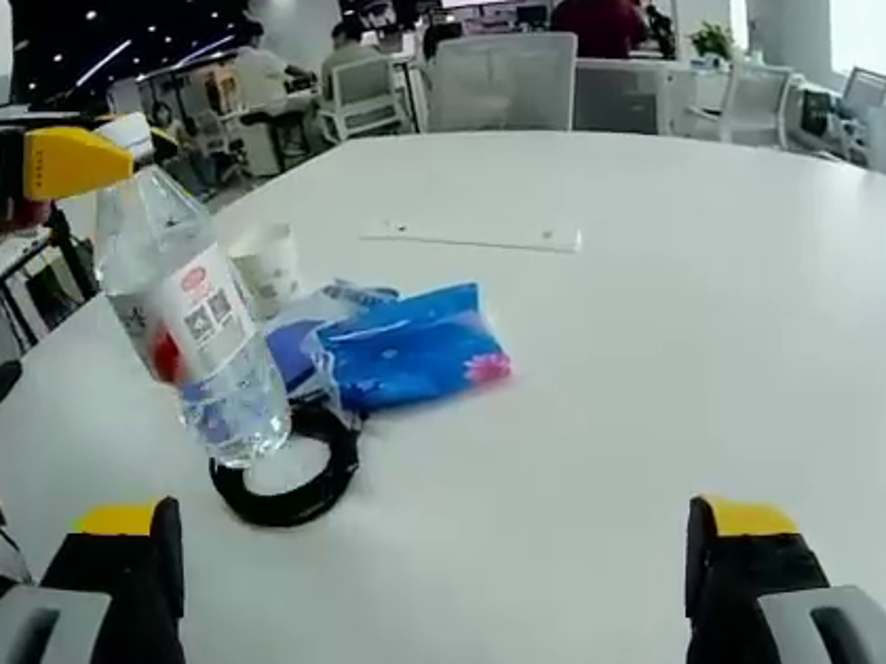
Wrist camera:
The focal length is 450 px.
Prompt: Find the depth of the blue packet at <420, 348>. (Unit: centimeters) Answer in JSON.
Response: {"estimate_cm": 34.6}

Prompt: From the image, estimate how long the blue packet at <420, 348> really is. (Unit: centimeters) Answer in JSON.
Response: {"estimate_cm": 13.0}

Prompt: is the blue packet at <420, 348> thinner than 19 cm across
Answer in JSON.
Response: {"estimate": true}

